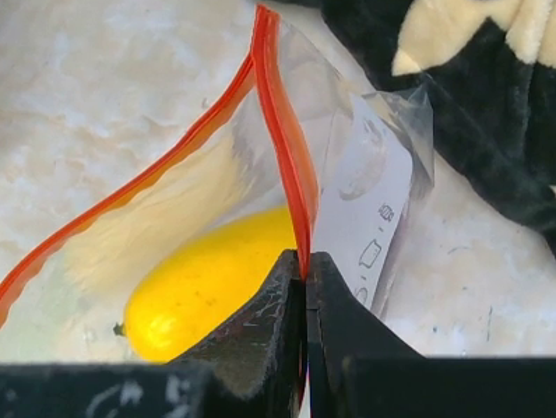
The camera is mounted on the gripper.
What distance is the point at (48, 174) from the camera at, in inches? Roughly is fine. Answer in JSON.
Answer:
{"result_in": 15}
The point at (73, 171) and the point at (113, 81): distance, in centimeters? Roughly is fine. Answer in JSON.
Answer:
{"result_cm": 7}
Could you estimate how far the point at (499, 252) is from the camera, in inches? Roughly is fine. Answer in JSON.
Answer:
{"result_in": 15}
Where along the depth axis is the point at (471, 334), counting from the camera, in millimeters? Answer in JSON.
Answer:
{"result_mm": 375}
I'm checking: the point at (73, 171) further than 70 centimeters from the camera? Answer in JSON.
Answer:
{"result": false}
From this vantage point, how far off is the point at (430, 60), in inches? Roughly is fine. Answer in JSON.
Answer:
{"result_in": 12}
